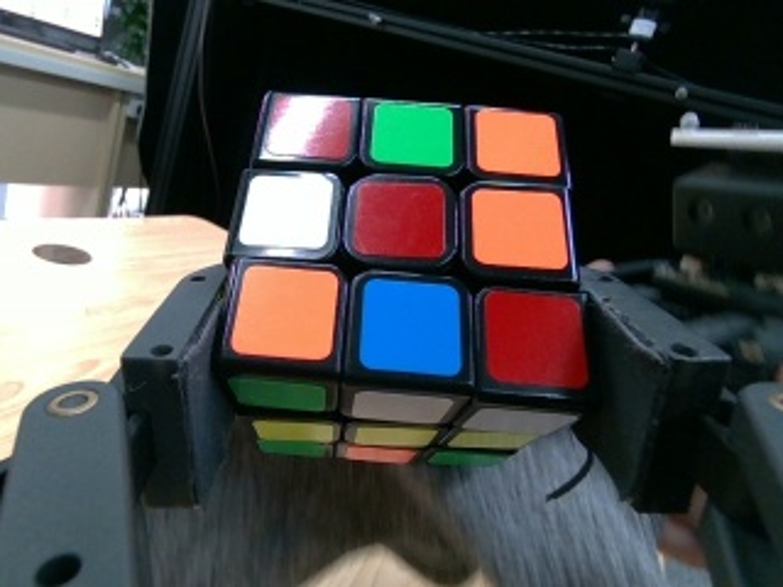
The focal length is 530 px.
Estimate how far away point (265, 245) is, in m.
0.098
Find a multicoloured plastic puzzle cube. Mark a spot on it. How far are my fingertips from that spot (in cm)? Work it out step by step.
Where the fingertips would meet: pixel (384, 328), depth ≈ 11.4 cm
Multicoloured plastic puzzle cube: pixel (402, 353), depth ≈ 8.9 cm
Forward = object depth − fingertip depth = 8.9 − 11.4 = -2.5 cm
Right of the fingertips ≈ 0.1 cm
Down from the fingertips ≈ 0.3 cm
Total distance = √(forward² + right² + down²) = √((-2.5)² + 0.1² + 0.3²) = 2.5 cm
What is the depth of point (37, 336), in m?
0.347
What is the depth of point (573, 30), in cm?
114.9
